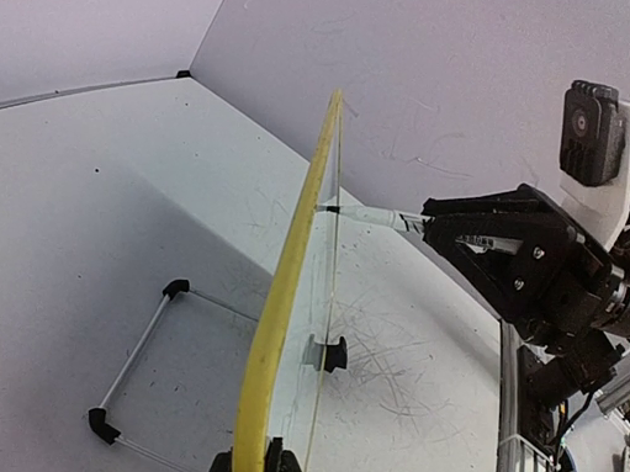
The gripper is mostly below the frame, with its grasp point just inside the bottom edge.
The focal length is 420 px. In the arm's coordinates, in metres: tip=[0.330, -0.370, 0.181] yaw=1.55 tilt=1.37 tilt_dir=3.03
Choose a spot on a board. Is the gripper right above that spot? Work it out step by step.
Board: at (287, 291)
Spot straight below the gripper: below the image
Error right in the image ≈ -0.010 m
Error up in the image ≈ 0.027 m
Image right, in the arm's axes = (cos(yaw), sin(yaw)) = (cos(1.55), sin(1.55)) = (0.021, 1.000)
Image up, in the arm's axes = (-sin(yaw), cos(yaw)) = (-1.000, 0.021)
Move = error right · image right + error up · image up = -0.010 · (0.021, 1.000) + 0.027 · (-1.000, 0.021) = (-0.027, -0.009) m
Target = tip + move = (0.330, -0.370) + (-0.027, -0.009) = (0.303, -0.379) m
Length of the move = √((-0.027)² + (-0.009)²) = 0.028 m
Lined up (within 0.02 m)? 0.028 ≥ 0.02, so no
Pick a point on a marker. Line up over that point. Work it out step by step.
Marker: at (374, 217)
Spot straight below the gripper: below the image
Error right in the image ≈ 0.061 m
Error up in the image ≈ 0.138 m
Image right, in the arm's axes = (cos(yaw), sin(yaw)) = (cos(1.55), sin(1.55)) = (0.021, 1.000)
Image up, in the arm's axes = (-sin(yaw), cos(yaw)) = (-1.000, 0.021)
Move = error right · image right + error up · image up = 0.061 · (0.021, 1.000) + 0.138 · (-1.000, 0.021) = (-0.137, 0.064) m
Target = tip + move = (0.330, -0.370) + (-0.137, 0.064) = (0.193, -0.306) m
Length of the move = √((-0.137)² + 0.064²) = 0.151 m
Already lined up (within 0.02 m)? 0.151 ≥ 0.02, so no
